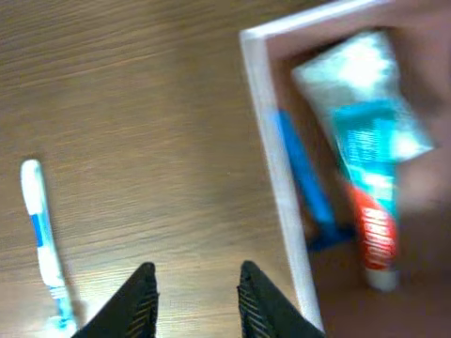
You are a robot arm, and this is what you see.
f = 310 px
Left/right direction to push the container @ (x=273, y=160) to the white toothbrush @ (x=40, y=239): left.
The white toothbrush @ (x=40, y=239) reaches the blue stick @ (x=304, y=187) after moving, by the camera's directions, 23.5 centimeters to the right, 5.3 centimeters up and 4.6 centimeters back.
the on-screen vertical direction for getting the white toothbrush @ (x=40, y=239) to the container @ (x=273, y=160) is up
